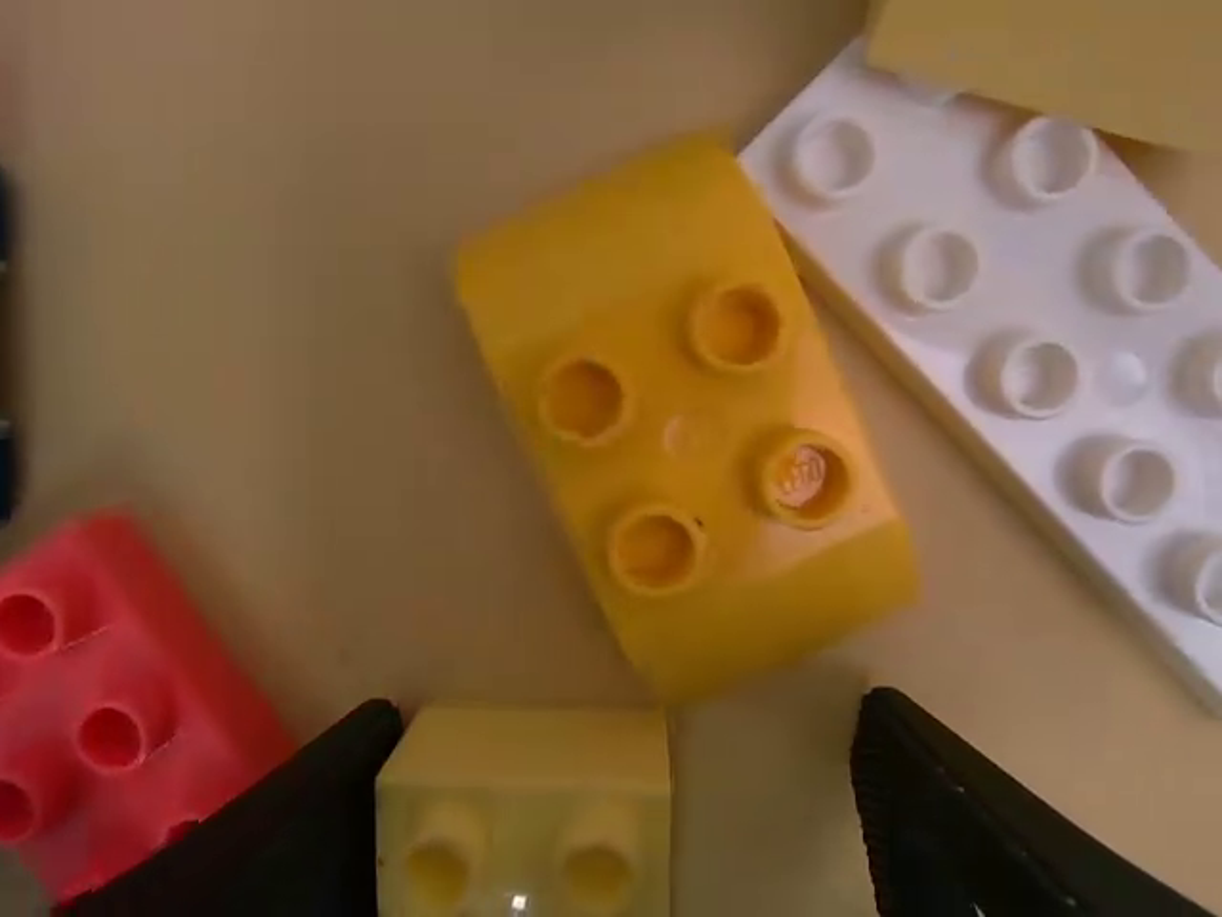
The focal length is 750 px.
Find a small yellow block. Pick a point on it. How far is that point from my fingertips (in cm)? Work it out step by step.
Where the fingertips would meet: at (631, 736), depth ≈ 9.5 cm
Small yellow block: at (526, 791), depth ≈ 8.1 cm
Forward = object depth - fingertip depth = 8.1 - 9.5 = -1.4 cm
Right of the fingertips ≈ -1.2 cm
Down from the fingertips ≈ 0.1 cm
Total distance = √(forward² + right² + down²) = √((-1.4)² + (-1.2)² + 0.1²) = 1.8 cm
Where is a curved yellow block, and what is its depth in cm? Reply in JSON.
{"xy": [678, 409], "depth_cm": 7.7}
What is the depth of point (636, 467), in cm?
7.7
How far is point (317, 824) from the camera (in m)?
0.07
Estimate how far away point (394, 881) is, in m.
0.08
